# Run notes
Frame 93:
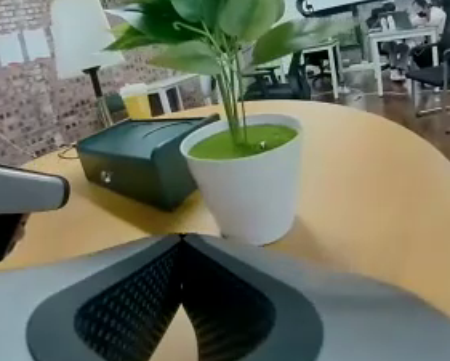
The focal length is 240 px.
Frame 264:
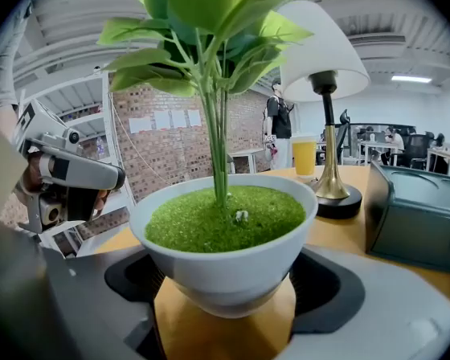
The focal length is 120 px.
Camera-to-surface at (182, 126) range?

roughly 185 cm

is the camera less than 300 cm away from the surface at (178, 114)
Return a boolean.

true

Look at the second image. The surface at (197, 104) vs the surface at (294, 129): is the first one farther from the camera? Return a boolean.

false

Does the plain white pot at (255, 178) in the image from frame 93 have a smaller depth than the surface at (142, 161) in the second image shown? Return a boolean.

true

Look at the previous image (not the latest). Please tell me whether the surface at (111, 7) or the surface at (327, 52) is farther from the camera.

the surface at (327, 52)

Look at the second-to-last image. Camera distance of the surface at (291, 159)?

roughly 19 cm

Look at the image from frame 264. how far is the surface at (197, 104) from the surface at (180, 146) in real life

roughly 85 cm

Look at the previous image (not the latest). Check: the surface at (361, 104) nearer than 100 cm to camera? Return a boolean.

false

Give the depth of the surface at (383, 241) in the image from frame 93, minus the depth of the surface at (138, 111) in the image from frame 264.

-120 cm

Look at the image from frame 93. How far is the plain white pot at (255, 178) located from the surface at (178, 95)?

roughly 327 cm

